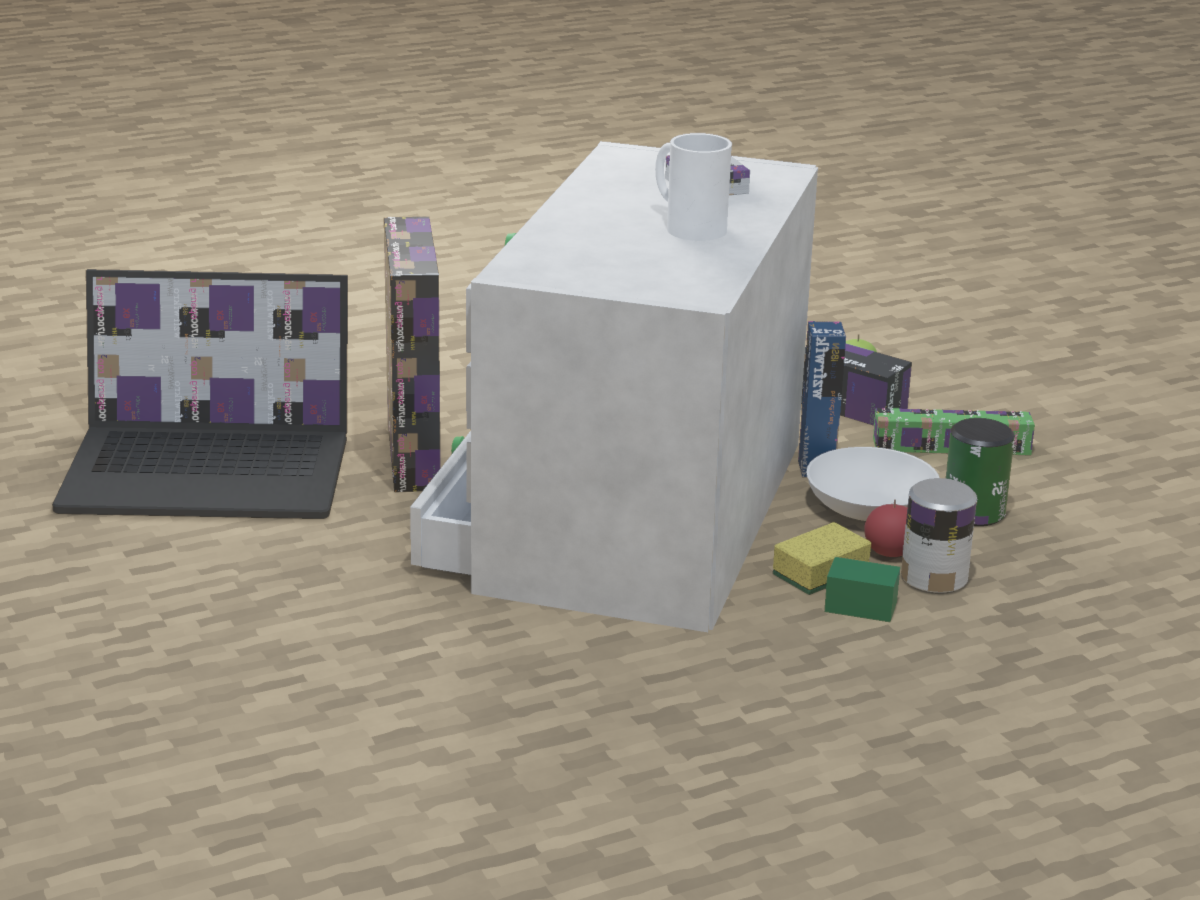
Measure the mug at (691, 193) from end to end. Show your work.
Physical size: about 11.8 cm
Opposite edges: (689, 239), (694, 133)
Size in the image = sqrt((694 - 689)^2 + (239 - 133)^2) = 106 px
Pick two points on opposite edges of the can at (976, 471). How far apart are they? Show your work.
Physical size: about 7.1 cm
Opposite edges: (947, 468), (1009, 475)
Size in the image = sqrt((1009 - 947)^2 + (475 - 468)^2) = 62 px
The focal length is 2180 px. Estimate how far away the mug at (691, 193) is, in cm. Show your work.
Depth = focal length * physical size / size in the image = 2180 * 11.8 / 106 = 242.7 cm
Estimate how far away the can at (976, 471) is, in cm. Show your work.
Depth = focal length * physical size / size in the image = 2180 * 7.1 / 62 = 249.6 cm
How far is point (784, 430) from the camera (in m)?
2.62
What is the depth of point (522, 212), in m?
3.50
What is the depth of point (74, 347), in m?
2.97
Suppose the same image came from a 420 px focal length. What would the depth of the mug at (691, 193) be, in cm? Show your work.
Depth = focal length * physical size / size in the image = 420 * 11.8 / 106 = 46.8 cm
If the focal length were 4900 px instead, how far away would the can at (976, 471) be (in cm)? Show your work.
Depth = focal length * physical size / size in the image = 4900 * 7.1 / 62 = 561.1 cm
